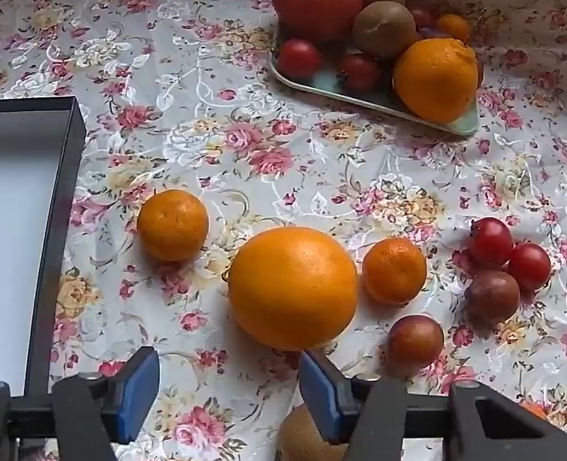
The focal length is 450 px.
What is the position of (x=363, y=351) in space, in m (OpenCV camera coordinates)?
(0.050, 0.073, 0.267)

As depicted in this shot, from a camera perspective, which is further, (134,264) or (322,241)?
(134,264)

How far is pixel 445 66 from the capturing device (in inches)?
11.99

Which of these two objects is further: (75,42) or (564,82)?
(564,82)

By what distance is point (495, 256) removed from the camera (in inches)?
11.57

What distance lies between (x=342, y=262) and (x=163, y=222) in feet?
0.331

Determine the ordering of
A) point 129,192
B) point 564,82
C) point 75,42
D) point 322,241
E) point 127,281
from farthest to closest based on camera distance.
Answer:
1. point 564,82
2. point 75,42
3. point 129,192
4. point 127,281
5. point 322,241

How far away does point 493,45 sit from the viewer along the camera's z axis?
40.5cm

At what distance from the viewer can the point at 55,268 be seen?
0.793 feet

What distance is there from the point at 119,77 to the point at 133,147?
0.241 ft

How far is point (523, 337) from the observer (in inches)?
11.38

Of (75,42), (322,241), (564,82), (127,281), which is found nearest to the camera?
(322,241)

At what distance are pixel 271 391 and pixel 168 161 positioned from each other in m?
0.166

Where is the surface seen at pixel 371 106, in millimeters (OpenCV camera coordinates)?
(71, -97, 343)

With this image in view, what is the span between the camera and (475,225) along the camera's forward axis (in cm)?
29.8

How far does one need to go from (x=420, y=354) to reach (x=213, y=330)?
0.121 meters

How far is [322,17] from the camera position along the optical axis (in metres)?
0.330

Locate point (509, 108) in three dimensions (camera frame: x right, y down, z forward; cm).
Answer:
(22.4, -11.9, 39.2)

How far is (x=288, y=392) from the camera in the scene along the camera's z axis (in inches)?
9.81

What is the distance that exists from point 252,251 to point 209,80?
0.570ft

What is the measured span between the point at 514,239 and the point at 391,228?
0.106 metres

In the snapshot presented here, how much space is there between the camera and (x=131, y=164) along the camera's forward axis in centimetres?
29.6

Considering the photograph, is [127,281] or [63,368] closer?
[63,368]
